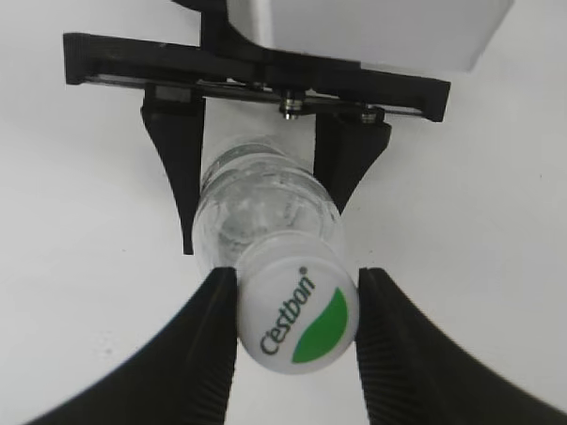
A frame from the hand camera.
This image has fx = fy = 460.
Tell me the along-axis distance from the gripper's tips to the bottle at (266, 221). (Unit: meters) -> That'd be 0.04 m.
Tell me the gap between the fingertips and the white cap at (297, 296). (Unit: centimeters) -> approx 1 cm
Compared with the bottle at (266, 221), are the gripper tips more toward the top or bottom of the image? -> The gripper tips are closer to the bottom edge than the bottle at (266, 221).
